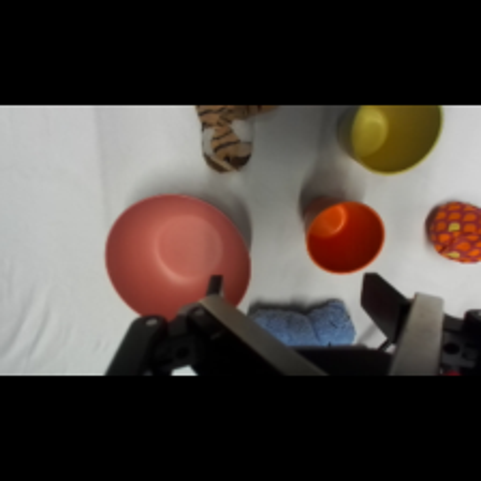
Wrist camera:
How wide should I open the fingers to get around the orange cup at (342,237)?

9.0 centimetres.

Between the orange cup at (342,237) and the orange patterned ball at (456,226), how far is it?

11.9 centimetres.

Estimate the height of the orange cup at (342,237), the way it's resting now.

7.7 centimetres.

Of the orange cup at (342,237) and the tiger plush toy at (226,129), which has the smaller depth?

The tiger plush toy.

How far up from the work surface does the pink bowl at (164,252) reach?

5.5 centimetres.

